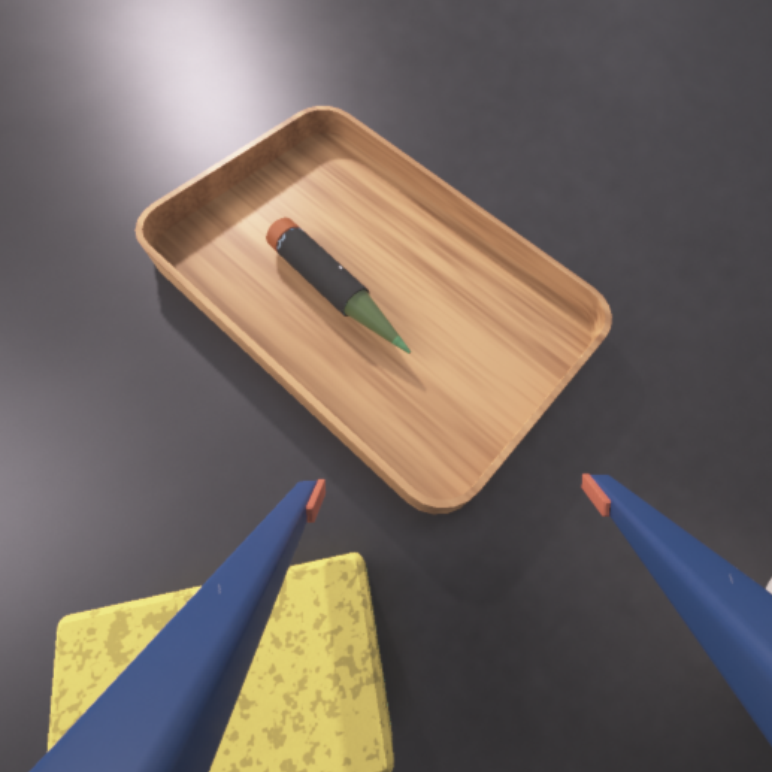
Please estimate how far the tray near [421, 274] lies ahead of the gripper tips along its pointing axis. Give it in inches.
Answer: 4.3 in.
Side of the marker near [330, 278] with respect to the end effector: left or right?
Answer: Left.
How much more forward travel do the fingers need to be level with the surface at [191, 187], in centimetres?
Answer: 11.4 cm.
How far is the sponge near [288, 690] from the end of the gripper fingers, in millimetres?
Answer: 74 mm.
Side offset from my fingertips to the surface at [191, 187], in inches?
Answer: Left 4.8 in.
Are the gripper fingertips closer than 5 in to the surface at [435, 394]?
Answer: Yes.
